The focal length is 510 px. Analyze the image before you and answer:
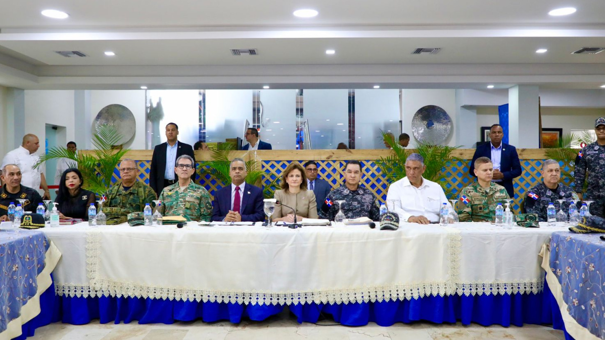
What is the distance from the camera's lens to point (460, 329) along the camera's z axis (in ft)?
10.2

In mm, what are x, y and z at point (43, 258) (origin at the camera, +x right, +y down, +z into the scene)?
(-1547, 532, 3014)

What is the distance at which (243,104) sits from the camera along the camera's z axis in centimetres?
903

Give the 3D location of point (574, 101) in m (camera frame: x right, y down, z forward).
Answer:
(5.60, -1.40, 10.49)

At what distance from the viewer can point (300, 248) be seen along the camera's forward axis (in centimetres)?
303

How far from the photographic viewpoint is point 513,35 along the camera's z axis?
5.20 m

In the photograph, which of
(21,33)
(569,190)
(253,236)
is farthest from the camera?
(21,33)

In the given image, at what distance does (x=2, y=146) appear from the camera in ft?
24.3

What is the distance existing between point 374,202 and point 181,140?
5842mm

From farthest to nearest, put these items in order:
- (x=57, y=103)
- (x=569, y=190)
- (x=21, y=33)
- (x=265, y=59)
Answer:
(x=57, y=103), (x=265, y=59), (x=21, y=33), (x=569, y=190)

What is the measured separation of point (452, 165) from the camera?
6.46 meters

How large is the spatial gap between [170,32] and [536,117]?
512 centimetres

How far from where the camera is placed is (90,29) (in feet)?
17.1

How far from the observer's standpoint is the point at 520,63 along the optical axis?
6749 mm

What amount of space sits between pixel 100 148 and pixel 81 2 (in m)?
2.84

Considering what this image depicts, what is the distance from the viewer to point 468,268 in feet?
10.1

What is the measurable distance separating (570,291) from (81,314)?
9.36 feet

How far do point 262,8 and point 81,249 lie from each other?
2651 millimetres

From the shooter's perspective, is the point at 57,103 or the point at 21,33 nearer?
the point at 21,33

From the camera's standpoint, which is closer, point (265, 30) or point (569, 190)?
point (569, 190)

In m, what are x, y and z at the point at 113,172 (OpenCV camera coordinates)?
(-2.39, 0.03, 6.37)

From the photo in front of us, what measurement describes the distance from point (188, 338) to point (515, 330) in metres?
1.96

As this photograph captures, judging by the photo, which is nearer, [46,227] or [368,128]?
[46,227]
